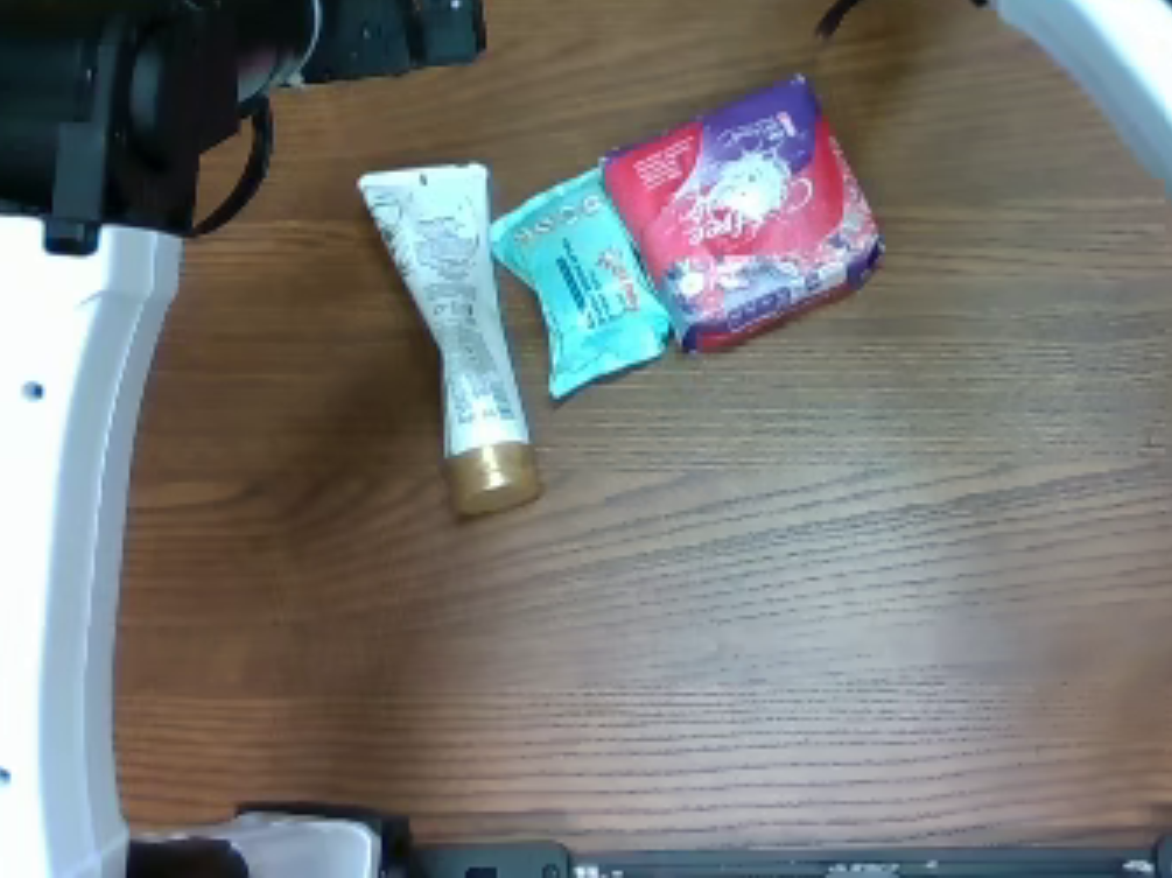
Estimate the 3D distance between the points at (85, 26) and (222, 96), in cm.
5.4
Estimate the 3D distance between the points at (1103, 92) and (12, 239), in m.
0.387
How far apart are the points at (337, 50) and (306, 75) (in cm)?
1.5
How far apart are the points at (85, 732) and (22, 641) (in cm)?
3.9
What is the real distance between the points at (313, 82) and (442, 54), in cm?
4.7
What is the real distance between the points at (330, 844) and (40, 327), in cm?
34.4
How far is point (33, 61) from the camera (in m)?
0.388
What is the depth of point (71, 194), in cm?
38.5
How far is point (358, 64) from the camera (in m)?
0.567
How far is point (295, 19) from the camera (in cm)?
52.1
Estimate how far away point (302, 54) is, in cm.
53.7
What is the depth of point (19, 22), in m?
0.391
